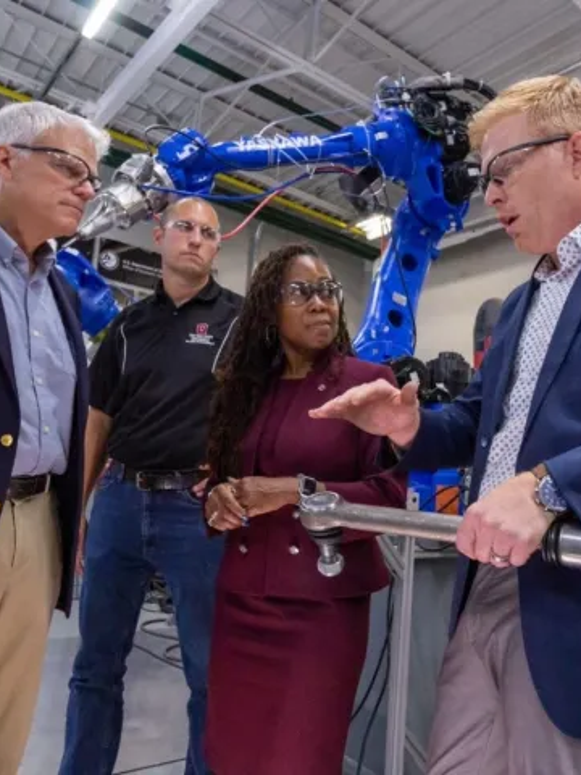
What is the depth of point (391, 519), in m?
0.97
